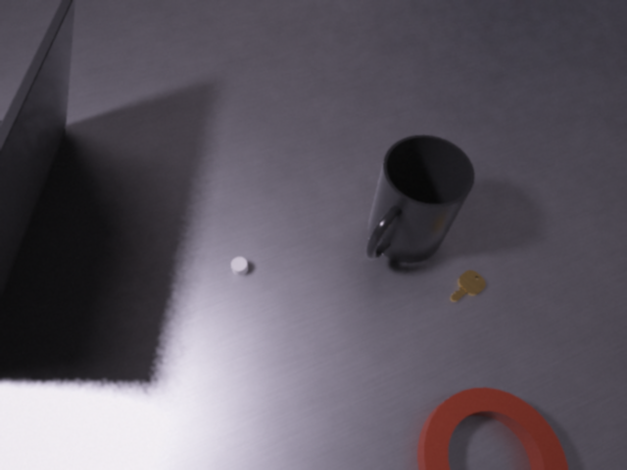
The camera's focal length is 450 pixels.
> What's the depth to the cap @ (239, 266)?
The depth of the cap @ (239, 266) is 45.4 centimeters.
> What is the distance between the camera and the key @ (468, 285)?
Judging by eye, the key @ (468, 285) is 45.8 centimeters from the camera.
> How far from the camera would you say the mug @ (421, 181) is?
Relative to the camera, the mug @ (421, 181) sits at a depth of 47.6 centimeters.
